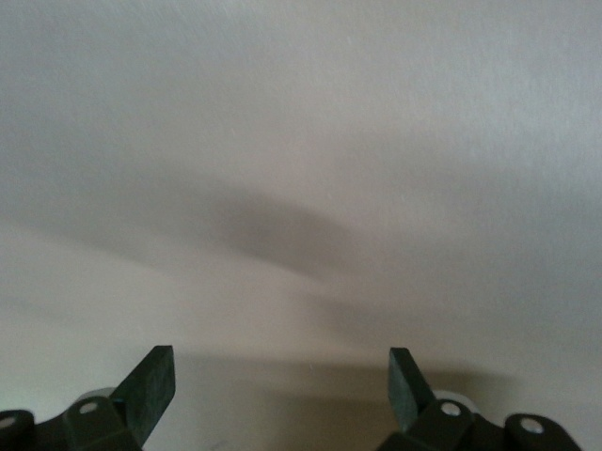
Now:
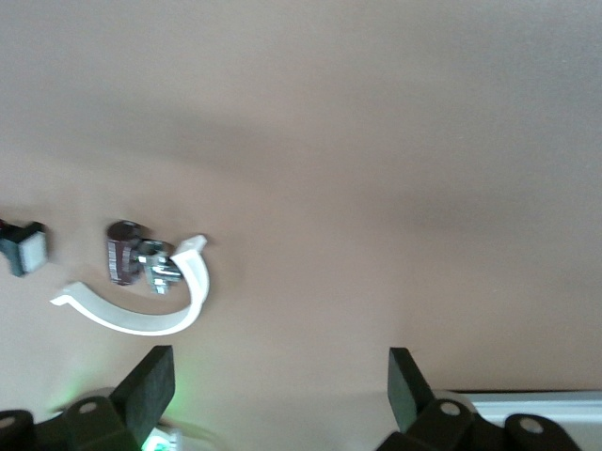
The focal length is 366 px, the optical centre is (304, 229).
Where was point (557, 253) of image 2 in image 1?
[383, 321]
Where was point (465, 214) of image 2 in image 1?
[253, 246]
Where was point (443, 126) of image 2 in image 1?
[206, 109]
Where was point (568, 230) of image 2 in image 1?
[392, 289]
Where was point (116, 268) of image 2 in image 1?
out of view
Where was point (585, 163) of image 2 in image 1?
[398, 191]
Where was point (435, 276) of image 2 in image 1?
[228, 334]
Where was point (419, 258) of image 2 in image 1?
[203, 304]
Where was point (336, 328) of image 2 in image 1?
hidden
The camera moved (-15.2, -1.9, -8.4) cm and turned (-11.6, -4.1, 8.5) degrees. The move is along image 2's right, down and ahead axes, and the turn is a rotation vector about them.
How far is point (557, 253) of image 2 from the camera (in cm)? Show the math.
Match in image 1: (383, 321)
Lens distortion: small
With the camera's turn undone = (383, 321) rotated by (11.6, 4.1, -8.5) degrees = (416, 232)
Disparity in x = 416 − 557 = -141 px
Pixels from centre = 416 − 304 = 112 px
Depth = (focal length × move right − pixels from centre × move ahead) / disparity = (366 × (-15.2) − 112 × (-8.4)) / (-141) = (-5563.2 − (-940.8)) / (-141) = -4622.4 / (-141) = 32.8 cm
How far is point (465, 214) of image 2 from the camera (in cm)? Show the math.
Match in image 1: (253, 246)
Lens distortion: small
With the camera's turn undone = (253, 246) rotated by (11.6, 4.1, -8.5) degrees = (277, 177)
Disparity in x = 277 − 465 = -188 px
Pixels from centre = 277 − 304 = -27 px
Depth = (focal length × move right − pixels from centre × move ahead) / disparity = (366 × (-15.2) − (-27) × (-8.4)) / (-188) = (-5563.2 − 226.8) / (-188) = -5790 / (-188) = 30.8 cm
